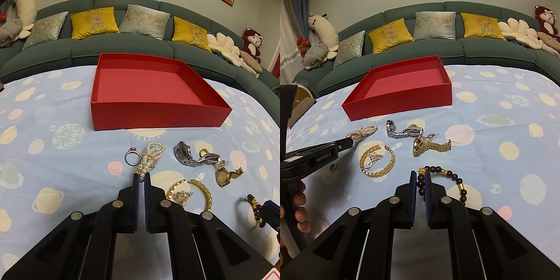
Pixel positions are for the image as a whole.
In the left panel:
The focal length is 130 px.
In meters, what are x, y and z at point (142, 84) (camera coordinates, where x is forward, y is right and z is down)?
(0.292, 0.006, -0.129)

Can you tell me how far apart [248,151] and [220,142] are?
0.083m

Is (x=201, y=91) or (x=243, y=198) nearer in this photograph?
(x=243, y=198)

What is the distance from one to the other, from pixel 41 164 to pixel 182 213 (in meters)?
0.170

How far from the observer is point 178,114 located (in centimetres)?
19.0

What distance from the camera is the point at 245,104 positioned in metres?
0.363

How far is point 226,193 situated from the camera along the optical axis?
14.8 cm

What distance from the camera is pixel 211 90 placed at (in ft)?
0.813

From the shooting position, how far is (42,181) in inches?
4.93

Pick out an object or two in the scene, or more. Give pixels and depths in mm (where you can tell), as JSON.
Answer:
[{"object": "empty red box", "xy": [153, 103], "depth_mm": 165}, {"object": "pearl bracelet", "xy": [152, 156]}, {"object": "silver ring", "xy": [132, 158]}, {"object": "silver watch", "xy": [182, 152], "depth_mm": 171}, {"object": "gold watch", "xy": [225, 176], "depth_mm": 152}, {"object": "gold chain bracelet", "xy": [193, 194]}]

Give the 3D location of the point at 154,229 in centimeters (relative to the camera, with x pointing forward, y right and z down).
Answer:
(6.4, 0.8, 5.1)

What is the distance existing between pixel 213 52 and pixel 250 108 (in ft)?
3.549

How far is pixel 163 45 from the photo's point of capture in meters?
0.788

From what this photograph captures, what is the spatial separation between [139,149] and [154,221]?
11.6cm

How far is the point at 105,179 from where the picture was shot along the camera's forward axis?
144mm

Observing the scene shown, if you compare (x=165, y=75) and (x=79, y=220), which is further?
(x=165, y=75)

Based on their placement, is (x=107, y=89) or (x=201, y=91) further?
(x=201, y=91)

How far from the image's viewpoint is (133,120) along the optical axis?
0.601ft
